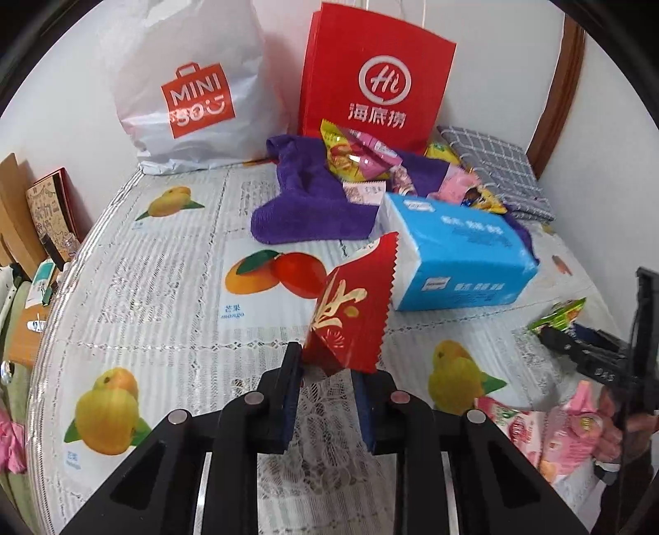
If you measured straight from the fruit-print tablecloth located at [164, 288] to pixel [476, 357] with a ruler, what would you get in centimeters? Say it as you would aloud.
Twenty-six centimetres

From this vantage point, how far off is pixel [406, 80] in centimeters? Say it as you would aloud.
Twenty-eight centimetres

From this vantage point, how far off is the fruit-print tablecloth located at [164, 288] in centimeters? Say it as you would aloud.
Seventeen centimetres

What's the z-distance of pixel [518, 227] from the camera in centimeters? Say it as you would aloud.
Twenty-eight centimetres

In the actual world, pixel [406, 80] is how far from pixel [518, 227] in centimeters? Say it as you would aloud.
Twenty-eight centimetres

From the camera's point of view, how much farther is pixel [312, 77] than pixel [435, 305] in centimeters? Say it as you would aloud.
Seven centimetres

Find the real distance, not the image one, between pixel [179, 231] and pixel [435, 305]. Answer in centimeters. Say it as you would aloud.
Twenty-five centimetres

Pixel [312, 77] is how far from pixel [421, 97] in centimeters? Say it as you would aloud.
Eighteen centimetres

